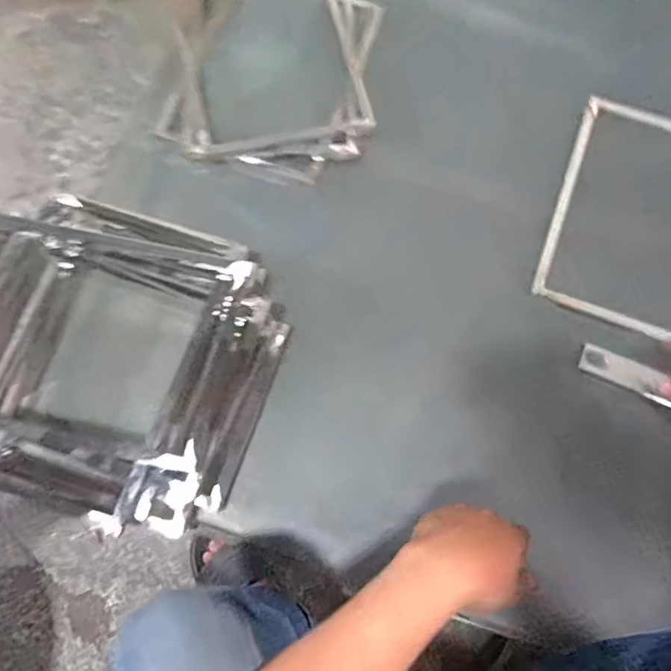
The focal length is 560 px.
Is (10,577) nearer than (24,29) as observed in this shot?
Yes

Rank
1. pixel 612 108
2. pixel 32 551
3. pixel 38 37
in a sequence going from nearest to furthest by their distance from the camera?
pixel 32 551
pixel 612 108
pixel 38 37

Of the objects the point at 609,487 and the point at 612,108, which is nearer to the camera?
the point at 609,487

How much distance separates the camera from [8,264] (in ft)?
2.253

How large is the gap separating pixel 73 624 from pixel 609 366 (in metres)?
0.868

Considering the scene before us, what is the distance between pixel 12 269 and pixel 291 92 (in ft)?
1.559

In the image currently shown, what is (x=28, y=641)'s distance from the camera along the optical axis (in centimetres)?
78.3

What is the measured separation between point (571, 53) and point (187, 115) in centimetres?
78.4

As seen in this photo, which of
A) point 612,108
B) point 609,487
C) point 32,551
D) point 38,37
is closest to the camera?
point 609,487

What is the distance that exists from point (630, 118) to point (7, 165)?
44.01 inches

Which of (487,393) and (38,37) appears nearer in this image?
(487,393)

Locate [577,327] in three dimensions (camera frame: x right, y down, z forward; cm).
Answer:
(32.9, -0.8, 77.8)

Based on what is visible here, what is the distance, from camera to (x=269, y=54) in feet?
2.867

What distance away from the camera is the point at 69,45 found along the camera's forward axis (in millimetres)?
1183

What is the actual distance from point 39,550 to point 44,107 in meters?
0.863

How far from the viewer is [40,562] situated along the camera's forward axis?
0.820 m

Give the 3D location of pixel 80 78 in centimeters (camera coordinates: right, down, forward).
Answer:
(-52.3, -52.1, 115.8)

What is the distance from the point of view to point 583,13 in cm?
111.3

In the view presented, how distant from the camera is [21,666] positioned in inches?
30.36

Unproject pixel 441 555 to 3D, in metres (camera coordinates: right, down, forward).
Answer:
(0.075, 0.158, 0.388)

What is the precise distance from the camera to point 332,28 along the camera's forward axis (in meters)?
0.894

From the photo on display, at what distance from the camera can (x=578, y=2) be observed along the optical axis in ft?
3.631

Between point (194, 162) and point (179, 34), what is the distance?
20.3 cm
